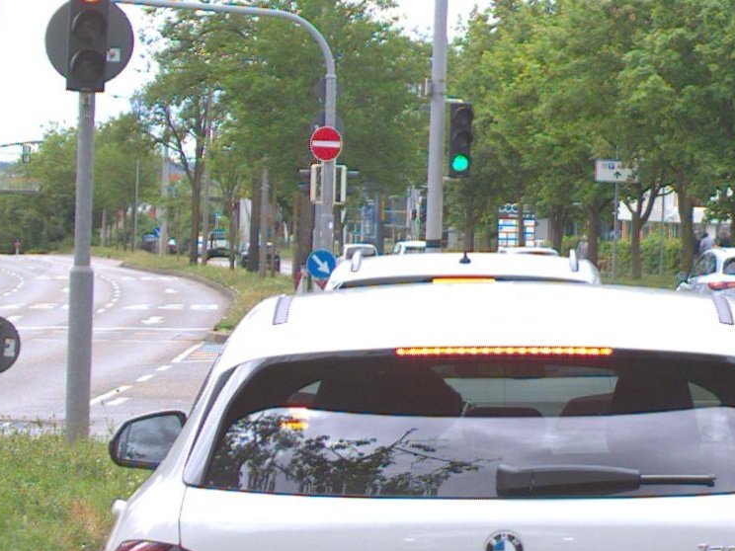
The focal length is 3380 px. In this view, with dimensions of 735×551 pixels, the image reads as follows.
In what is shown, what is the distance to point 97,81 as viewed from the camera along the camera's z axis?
22501mm

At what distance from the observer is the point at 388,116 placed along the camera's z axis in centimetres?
6496

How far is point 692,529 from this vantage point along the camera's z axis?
6.46 m

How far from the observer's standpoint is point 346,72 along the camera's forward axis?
65277 mm

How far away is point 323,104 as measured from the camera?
64952mm

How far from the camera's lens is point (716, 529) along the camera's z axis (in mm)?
6463

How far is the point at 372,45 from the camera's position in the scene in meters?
65.8

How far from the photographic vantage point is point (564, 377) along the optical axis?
267 inches
